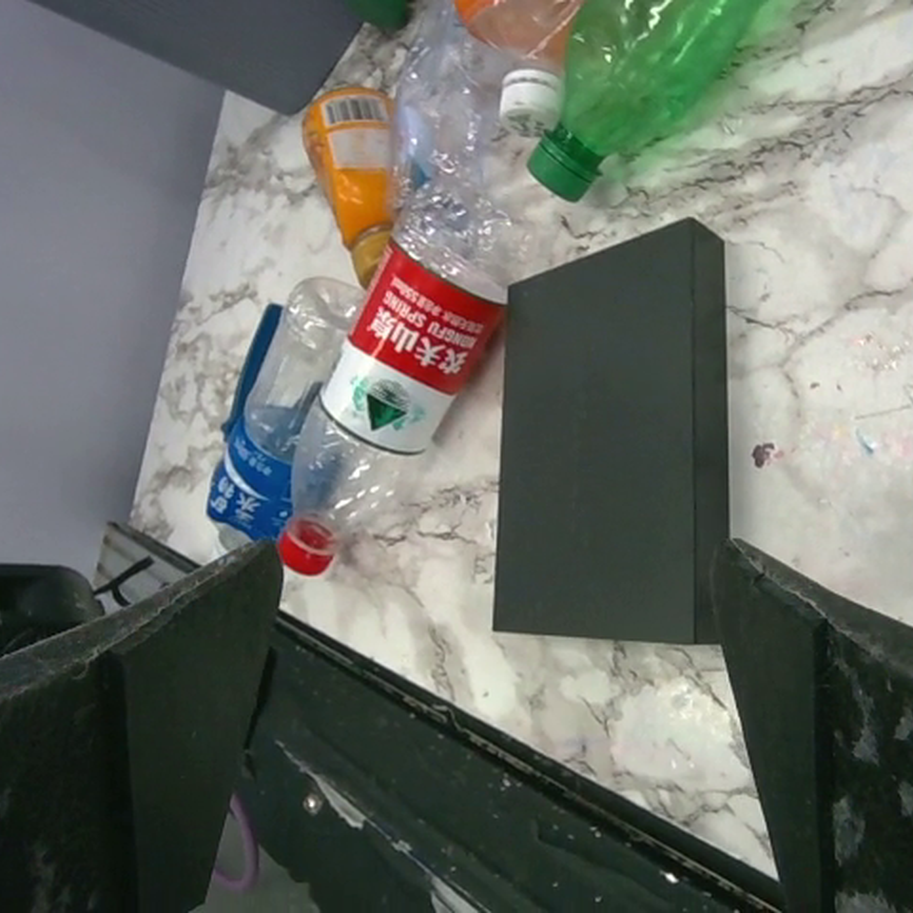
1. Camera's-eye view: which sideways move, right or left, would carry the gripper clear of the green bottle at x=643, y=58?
Left
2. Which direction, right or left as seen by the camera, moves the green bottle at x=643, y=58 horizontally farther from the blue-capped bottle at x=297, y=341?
Right
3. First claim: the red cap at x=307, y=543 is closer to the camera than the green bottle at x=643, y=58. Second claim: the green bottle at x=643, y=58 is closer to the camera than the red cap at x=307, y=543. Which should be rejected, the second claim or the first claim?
The first claim
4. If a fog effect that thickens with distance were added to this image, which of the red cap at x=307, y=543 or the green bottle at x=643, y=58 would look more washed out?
The red cap
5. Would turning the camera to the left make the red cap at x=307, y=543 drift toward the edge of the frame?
No
